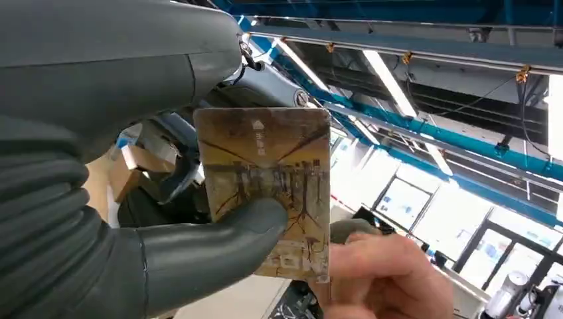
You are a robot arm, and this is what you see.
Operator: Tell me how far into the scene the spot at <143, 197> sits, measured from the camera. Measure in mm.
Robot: 694 millimeters
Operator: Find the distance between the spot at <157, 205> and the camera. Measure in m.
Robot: 0.676 meters
